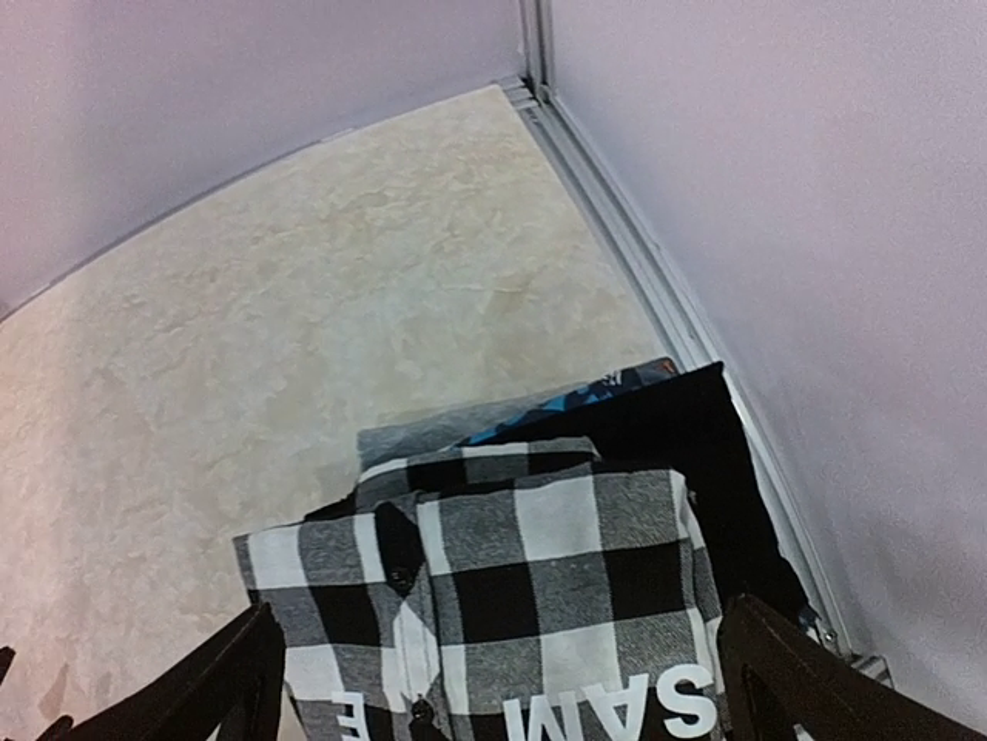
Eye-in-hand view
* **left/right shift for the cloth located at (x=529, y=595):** right: 1.6 centimetres
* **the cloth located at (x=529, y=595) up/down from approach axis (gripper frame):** down: 11.3 centimetres
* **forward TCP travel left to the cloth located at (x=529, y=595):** 10.9 centimetres
